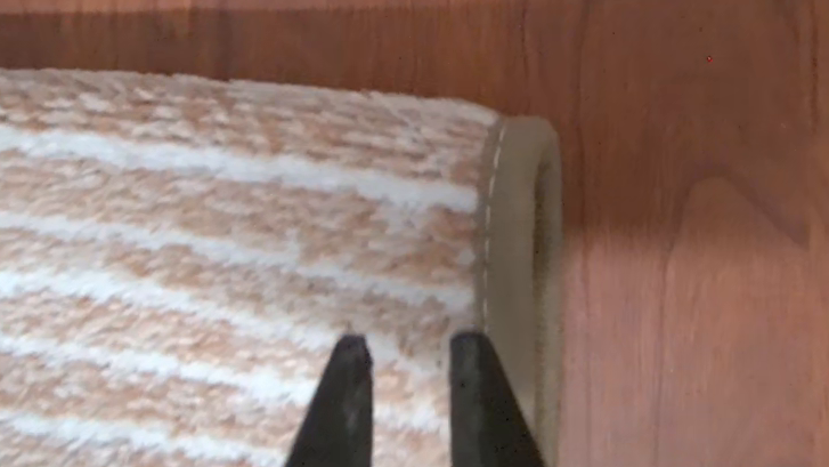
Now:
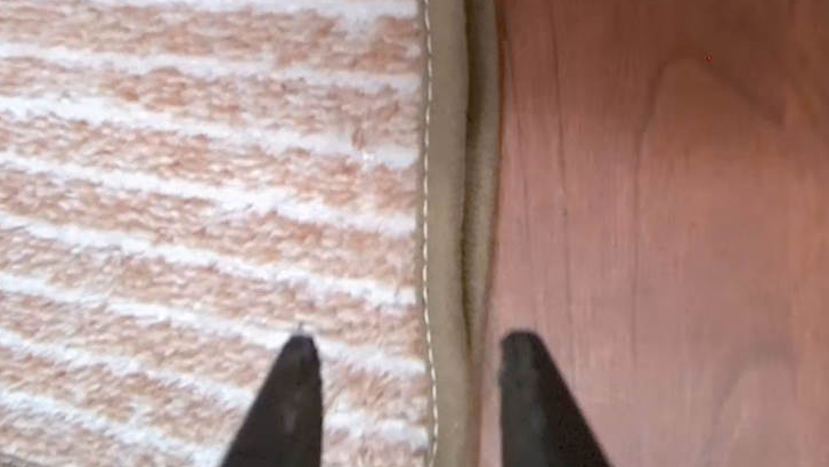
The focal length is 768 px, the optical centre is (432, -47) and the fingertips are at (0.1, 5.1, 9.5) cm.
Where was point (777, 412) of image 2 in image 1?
out of view
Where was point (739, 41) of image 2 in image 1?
[765, 161]
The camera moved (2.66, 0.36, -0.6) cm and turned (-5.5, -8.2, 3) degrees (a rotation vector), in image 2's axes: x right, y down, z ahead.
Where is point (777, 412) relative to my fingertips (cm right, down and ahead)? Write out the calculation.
Same point in image 1: out of view, so can't triangulate
Depth ~ 14.0 cm
Right of the camera ~ 6.3 cm
Down from the camera ~ 7.8 cm
Offset = (right, down, depth) - fingertips = (6.3, 7.8, 14.0) - (0.1, 5.1, 9.5) = (6.2, 2.7, 4.5) cm
Between the fingers? no
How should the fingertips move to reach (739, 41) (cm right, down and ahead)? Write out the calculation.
Same point in image 1: (765, 161)
Lens distortion: small
Without the rotation = (765, 161) rotated by (5.5, 8.2, -3) degrees = (906, 75)
Parallax in x = 906 - 739 = 167 px
Pixels from centre = 906 - 432 = 474 px
Depth = (focal length * move right - pixels from centre * move ahead) / parallax = (768 * 2.66 - 474 * (-0.6)) / 167 = (2042.88 - (-284.4)) / 167 = 2327.28 / 167 = 13.9 cm
Right of the camera = (x - centre x) * depth / focal length = (739 - 432) * 13.9 / 768 = 5.6 cm
Down from the camera = (y - centre y) * depth / focal length = (41 - (-47)) * 13.9 / 768 = 1.6 cm
Offset = (right, down, depth) - fingertips = (5.6, 1.6, 13.9) - (0.1, 5.1, 9.5) = (5.5, -3.5, 4.4) cm
Between the fingers? no
